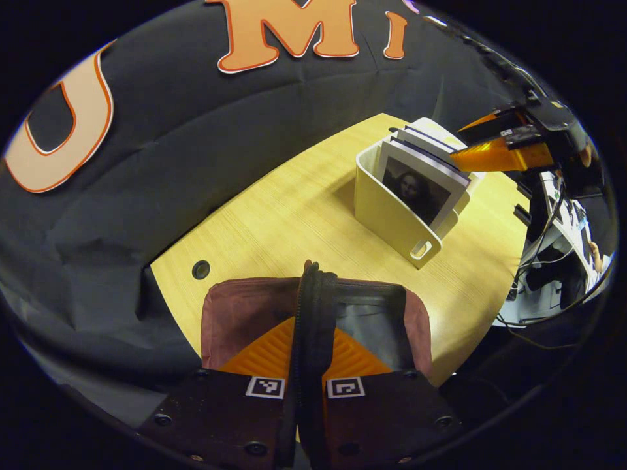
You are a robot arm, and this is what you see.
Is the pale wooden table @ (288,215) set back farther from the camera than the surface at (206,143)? yes
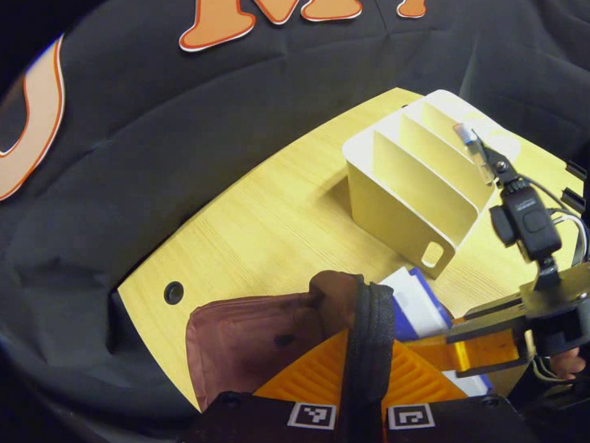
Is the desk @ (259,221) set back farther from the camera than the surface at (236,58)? yes
